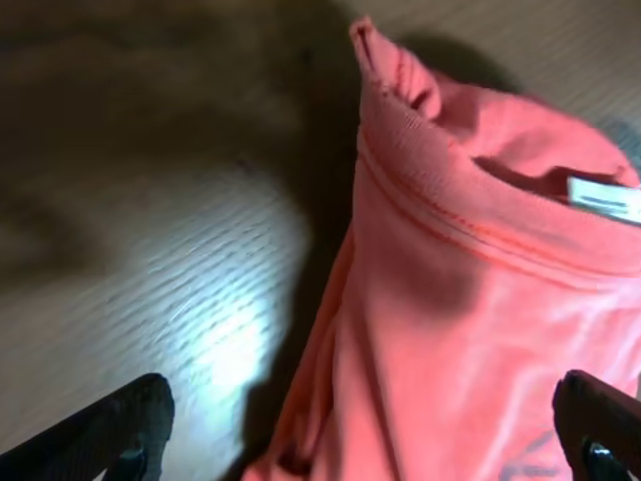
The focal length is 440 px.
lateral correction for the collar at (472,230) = Right.
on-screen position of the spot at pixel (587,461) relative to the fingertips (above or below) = Below.
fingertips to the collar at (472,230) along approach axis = 3.4 centimeters.
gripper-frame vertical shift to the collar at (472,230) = Up: 2.4 centimeters.
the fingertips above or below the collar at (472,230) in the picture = Below.
